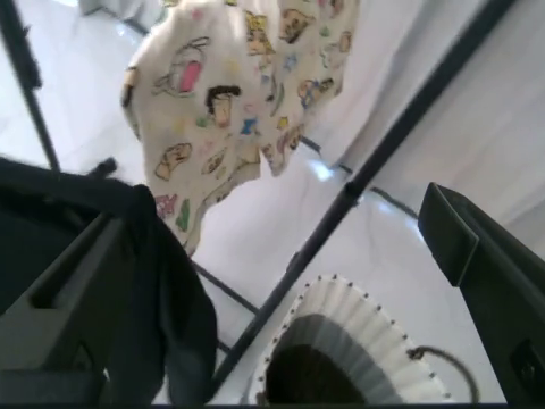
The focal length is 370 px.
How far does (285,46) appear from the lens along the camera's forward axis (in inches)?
16.92

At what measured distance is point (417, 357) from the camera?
2.223ft

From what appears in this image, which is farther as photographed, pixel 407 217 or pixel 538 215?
pixel 407 217

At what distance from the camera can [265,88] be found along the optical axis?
452mm

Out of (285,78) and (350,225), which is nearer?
(285,78)

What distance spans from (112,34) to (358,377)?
5.505 feet

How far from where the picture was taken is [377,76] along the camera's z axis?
1.163 m

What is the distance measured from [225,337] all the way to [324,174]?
0.749m

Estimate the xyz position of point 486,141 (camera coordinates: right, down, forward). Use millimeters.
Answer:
(631, -186, 1102)

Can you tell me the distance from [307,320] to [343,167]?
31.09 inches

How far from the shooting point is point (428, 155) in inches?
49.19

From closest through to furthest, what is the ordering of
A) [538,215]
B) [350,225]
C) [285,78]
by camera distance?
[285,78], [538,215], [350,225]

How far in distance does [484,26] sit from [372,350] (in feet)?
2.144

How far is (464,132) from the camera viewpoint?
44.28 inches

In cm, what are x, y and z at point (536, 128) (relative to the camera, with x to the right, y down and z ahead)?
(71.1, -20.4, 100.8)

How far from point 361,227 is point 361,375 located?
0.625 metres

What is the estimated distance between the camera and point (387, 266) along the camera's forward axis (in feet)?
4.327

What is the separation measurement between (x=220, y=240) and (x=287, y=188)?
349mm

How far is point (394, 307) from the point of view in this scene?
1259mm

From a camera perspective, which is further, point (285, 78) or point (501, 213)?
point (501, 213)

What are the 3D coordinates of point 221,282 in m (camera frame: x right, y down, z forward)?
(-0.160, 0.242, 1.135)

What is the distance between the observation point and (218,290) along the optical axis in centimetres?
112.8

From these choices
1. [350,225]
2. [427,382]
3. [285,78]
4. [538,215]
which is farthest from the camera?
[350,225]
